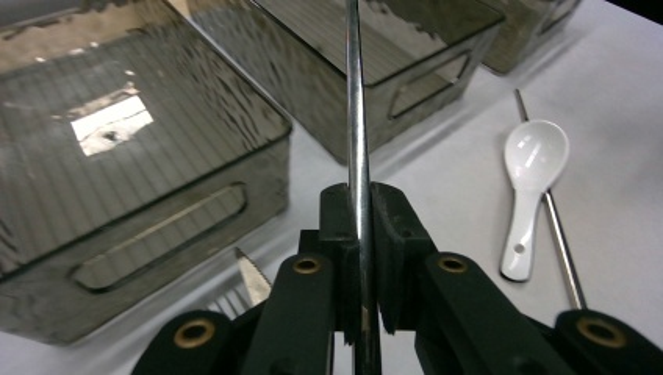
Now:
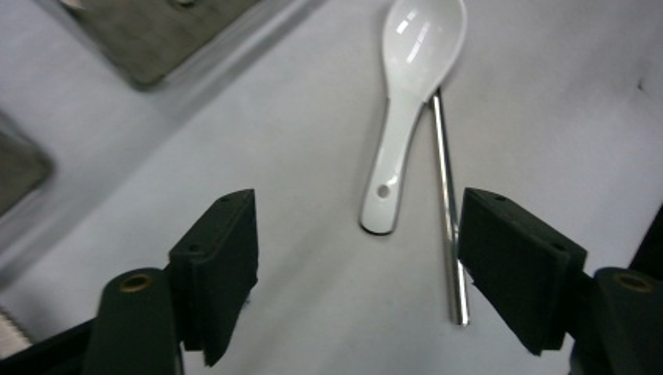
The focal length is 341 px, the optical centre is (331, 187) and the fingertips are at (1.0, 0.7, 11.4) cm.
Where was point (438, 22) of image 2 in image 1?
[547, 143]
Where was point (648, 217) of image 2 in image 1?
out of view
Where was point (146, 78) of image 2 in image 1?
[346, 158]
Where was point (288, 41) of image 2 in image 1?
[438, 147]
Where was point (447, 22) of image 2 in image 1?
[554, 143]
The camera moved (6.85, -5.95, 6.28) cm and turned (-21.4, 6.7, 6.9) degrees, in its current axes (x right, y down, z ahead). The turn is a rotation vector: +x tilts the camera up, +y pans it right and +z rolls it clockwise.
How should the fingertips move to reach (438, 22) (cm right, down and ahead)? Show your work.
Same point in image 1: (547, 143)
Lens distortion: small
With the camera's turn undone = (547, 143) rotated by (21.4, -6.7, -6.9) degrees = (505, -18)
Shift in x = 505 - 438 = 67 px
Pixels from centre = 505 - 331 = 174 px
Depth = (focal length · move right - pixels from centre · move ahead) / shift = (341 · 6.85 - 174 · 6.28) / 67 = (2335.85 - 1092.72) / 67 = 1243.13 / 67 = 18.6 cm
Right of the camera ≈ 5.9 cm
Down from the camera ≈ -9.2 cm
From the fingertips = (right, down, depth) - fingertips = (5.9, -9.2, 18.6) - (1.0, 0.7, 11.4) = (4.9, -9.9, 7.2) cm
Is that point where the fingertips would close? no
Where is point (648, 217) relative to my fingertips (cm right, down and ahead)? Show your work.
Same point in image 1: out of view, so can't triangulate
Depth by eye ≈ 18.9 cm
Right of the camera ≈ 17.8 cm
Down from the camera ≈ 1.7 cm
From the fingertips = (right, down, depth) - fingertips = (17.8, 1.7, 18.9) - (1.0, 0.7, 11.4) = (16.8, 1.0, 7.5) cm
Is that point where the fingertips would close? no
